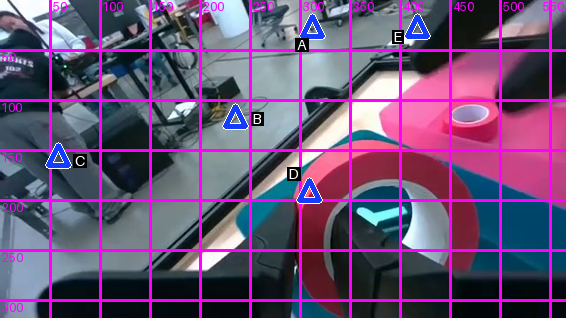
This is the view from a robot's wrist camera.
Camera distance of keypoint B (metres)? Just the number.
3.07
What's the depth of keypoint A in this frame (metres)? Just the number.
4.74
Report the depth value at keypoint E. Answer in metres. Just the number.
3.01
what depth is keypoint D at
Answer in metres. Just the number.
0.09
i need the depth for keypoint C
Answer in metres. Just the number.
1.88
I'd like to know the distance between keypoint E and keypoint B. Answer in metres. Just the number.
2.15
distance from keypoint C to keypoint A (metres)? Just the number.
4.11
